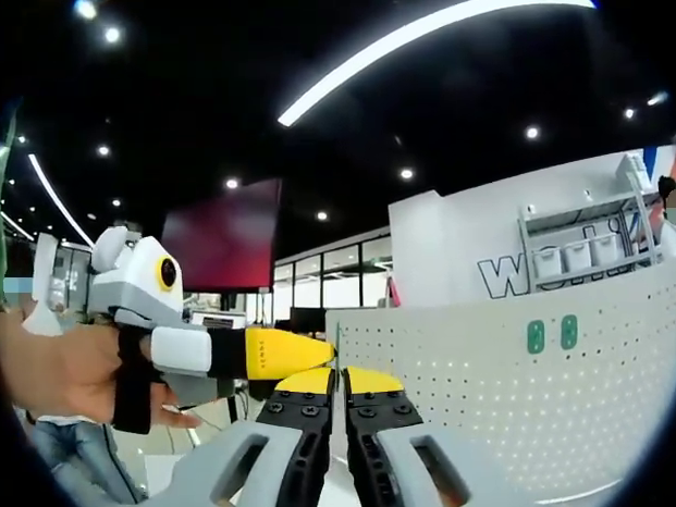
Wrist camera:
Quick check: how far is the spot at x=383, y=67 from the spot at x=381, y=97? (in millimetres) roughly 358 mm
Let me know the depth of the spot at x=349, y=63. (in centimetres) roughly 108.0 cm
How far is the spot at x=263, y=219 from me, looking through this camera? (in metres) roughly 0.640 m
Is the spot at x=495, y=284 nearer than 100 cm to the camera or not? no
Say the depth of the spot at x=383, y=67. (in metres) roughly 1.525 m
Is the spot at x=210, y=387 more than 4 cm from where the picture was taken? yes
